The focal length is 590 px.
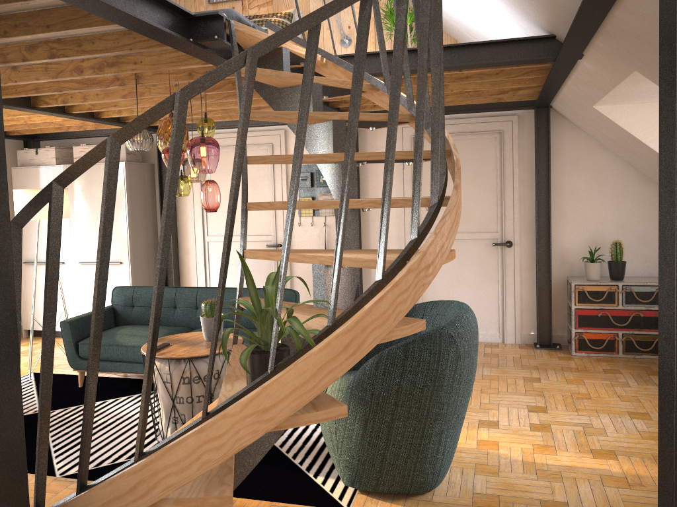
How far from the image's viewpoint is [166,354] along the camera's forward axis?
3712mm

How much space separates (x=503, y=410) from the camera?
4188 millimetres

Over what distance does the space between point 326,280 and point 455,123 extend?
390 cm

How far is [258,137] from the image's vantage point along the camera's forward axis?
652 cm

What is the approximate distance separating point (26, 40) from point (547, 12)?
2.88m

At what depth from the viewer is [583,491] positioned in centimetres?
306

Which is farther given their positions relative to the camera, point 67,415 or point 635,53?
point 67,415

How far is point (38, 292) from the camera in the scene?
22.3 ft

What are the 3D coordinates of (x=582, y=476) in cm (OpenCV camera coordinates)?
(134, 136, 322)

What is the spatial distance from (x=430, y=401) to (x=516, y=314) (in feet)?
10.9

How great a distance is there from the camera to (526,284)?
19.4ft

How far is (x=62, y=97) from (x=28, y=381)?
8.32 ft

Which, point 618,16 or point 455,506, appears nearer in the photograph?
point 618,16

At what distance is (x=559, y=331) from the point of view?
5860mm

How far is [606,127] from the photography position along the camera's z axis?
15.8 ft

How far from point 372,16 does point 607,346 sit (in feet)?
13.0

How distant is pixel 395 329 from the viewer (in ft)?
6.88

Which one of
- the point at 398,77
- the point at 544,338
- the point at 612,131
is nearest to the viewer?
the point at 398,77

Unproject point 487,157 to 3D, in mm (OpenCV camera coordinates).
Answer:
(1505, -720, 5914)

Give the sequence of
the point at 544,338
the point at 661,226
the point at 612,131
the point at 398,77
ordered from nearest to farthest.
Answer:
the point at 661,226, the point at 398,77, the point at 612,131, the point at 544,338

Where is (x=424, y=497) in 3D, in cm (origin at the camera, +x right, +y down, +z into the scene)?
(45, 140, 305)

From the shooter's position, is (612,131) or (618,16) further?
(612,131)

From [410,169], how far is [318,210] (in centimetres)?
109
